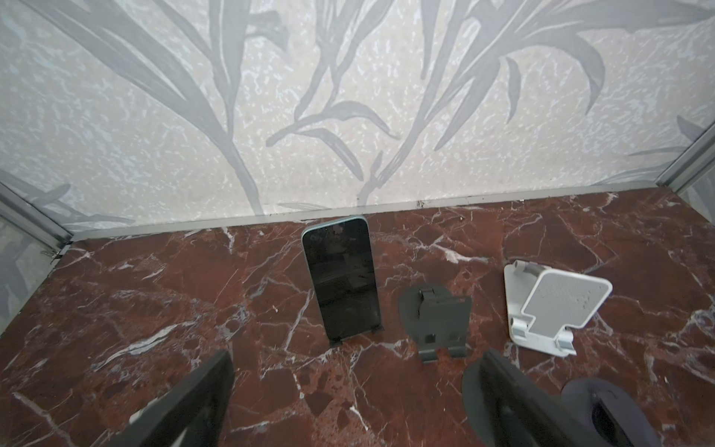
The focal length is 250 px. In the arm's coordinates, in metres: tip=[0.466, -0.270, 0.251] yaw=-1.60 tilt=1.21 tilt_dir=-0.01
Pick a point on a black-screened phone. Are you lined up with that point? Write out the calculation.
Black-screened phone: pixel (340, 278)
Spot straight below the gripper: (364, 435)
Offset right in the image: about -0.022 m
Offset up in the image: about 0.120 m
Image right, in the arm's axes = (cos(yaw), sin(yaw)) = (cos(-1.60), sin(-1.60)) = (-0.029, -1.000)
Image up, in the arm's axes = (-sin(yaw), cos(yaw)) = (1.000, -0.029)
Move = offset right * image right + offset up * image up = -0.022 * (-0.029, -1.000) + 0.120 * (1.000, -0.029) = (0.121, 0.019) m
Goal = tip + move = (0.466, -0.270) + (0.121, 0.019) = (0.587, -0.251) m
Distance to move = sqrt(0.121^2 + 0.019^2) = 0.122 m
Lined up (within 0.02 m)? 0.122 >= 0.02, so no
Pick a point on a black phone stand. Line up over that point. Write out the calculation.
Black phone stand: pixel (375, 329)
Spot straight below the gripper: (364, 435)
Offset right in the image: about 0.018 m
Offset up in the image: about 0.097 m
Image right, in the arm's axes = (cos(yaw), sin(yaw)) = (cos(-1.60), sin(-1.60)) = (-0.029, -1.000)
Image up, in the arm's axes = (-sin(yaw), cos(yaw)) = (1.000, -0.029)
Move = offset right * image right + offset up * image up = 0.018 * (-0.029, -1.000) + 0.097 * (1.000, -0.029) = (0.096, -0.021) m
Goal = tip + move = (0.466, -0.270) + (0.096, -0.021) = (0.562, -0.291) m
Distance to move = sqrt(0.096^2 + (-0.021)^2) = 0.098 m
Lined up before moving (within 0.02 m)? 0.098 >= 0.02, so no
